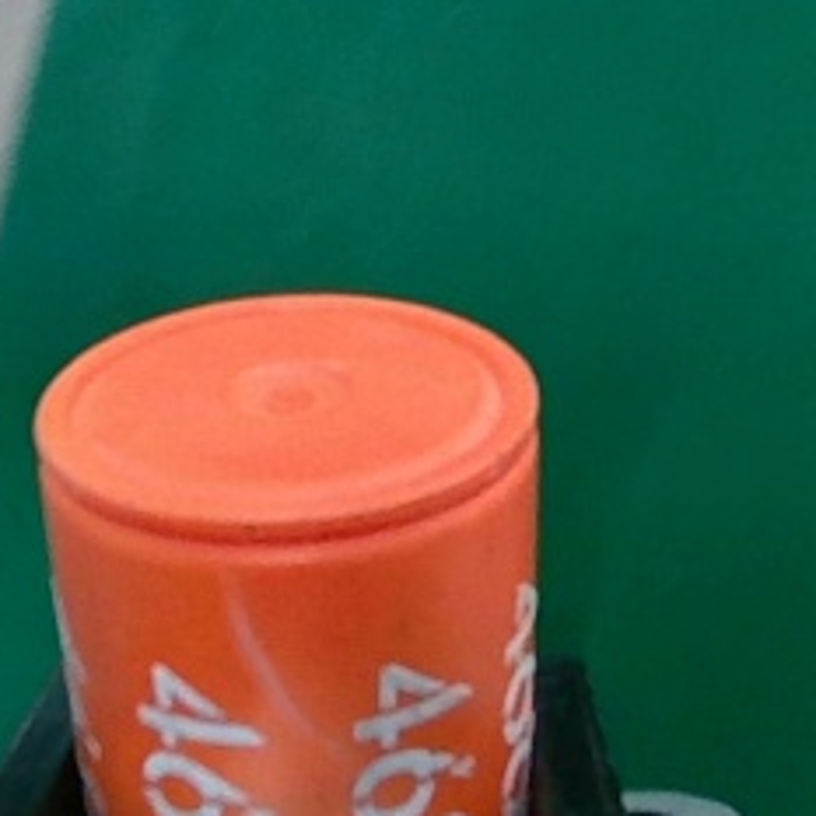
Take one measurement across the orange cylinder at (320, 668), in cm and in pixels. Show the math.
True size: about 4.2 cm
Opposite edges: (64, 668), (534, 668)
Size in the image = 534 - 64 = 470 px
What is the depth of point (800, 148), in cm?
18.9
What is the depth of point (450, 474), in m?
0.111
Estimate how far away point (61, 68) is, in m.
0.181
